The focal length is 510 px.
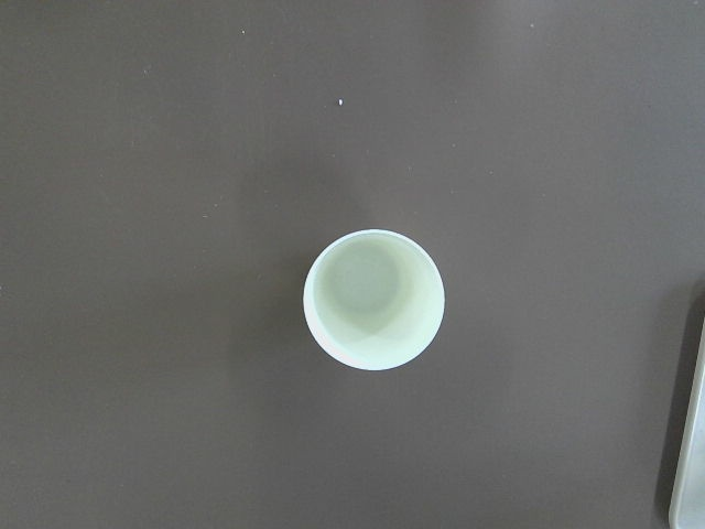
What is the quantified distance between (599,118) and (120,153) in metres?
0.33

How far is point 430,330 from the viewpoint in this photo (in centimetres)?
28.7

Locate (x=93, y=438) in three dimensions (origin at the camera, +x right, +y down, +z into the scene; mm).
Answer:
(-184, 120, 361)

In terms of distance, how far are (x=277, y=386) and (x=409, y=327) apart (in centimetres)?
11.2

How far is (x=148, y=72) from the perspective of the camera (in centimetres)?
33.5

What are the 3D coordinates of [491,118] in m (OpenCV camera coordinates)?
(0.095, -0.102, 0.351)

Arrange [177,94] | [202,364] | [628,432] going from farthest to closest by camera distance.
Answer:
[628,432]
[202,364]
[177,94]

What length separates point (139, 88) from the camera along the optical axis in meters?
0.34

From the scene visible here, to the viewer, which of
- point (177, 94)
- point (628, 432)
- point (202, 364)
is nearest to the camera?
point (177, 94)

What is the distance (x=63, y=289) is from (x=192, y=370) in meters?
0.10

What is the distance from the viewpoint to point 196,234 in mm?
349

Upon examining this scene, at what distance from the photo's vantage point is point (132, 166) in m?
0.34

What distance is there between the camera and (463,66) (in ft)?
1.13

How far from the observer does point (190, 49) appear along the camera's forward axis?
0.34 m

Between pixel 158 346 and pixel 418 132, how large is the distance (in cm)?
23.2

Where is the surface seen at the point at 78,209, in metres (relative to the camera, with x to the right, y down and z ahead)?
(-0.183, -0.039, 0.343)

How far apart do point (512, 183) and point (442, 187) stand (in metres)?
0.05

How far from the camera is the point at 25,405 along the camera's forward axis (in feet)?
1.17

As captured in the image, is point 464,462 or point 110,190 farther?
point 464,462

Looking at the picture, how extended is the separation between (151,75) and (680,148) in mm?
366

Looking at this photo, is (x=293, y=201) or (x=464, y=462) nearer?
(x=293, y=201)

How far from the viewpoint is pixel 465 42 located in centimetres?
34.4
